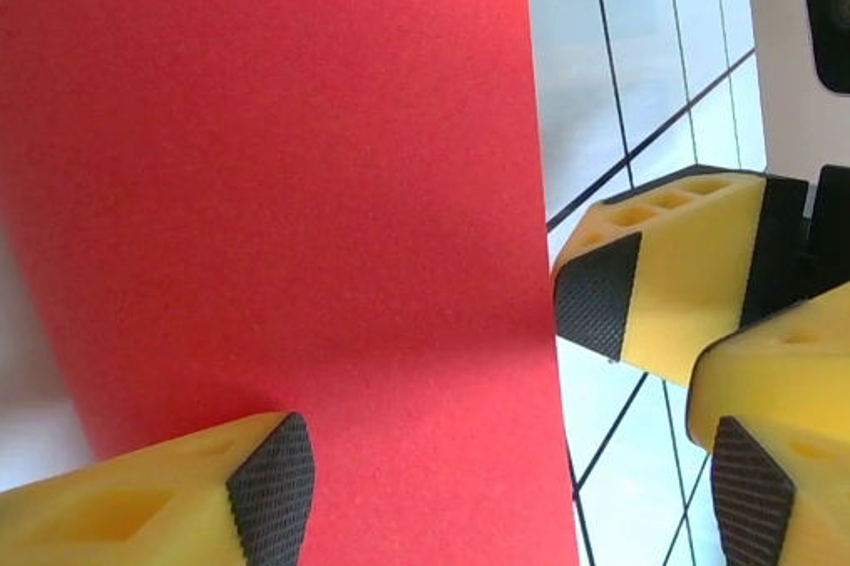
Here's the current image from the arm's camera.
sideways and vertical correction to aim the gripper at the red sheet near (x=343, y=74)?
22 mm left and 50 mm up should do it.

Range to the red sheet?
84 mm or so.

